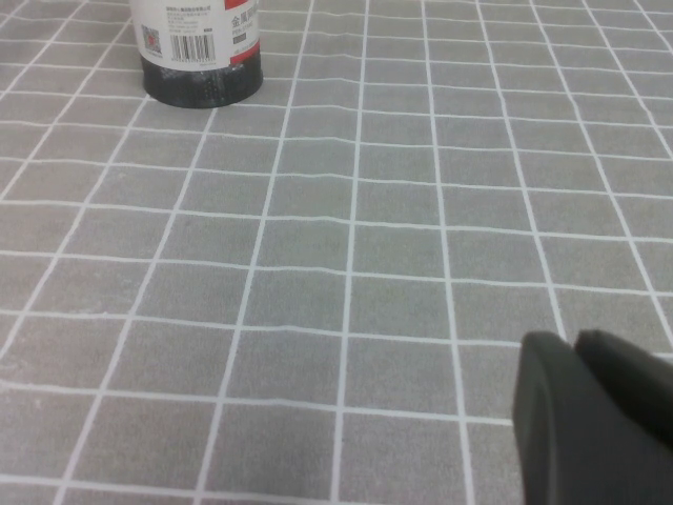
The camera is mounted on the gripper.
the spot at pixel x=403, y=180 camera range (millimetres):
371
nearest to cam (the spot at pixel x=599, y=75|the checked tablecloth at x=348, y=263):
checked tablecloth at x=348, y=263
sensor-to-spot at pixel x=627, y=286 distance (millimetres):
309
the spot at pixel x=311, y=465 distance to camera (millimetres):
237
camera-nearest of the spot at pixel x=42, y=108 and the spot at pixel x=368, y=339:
spot at pixel x=368, y=339
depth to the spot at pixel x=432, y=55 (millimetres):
492
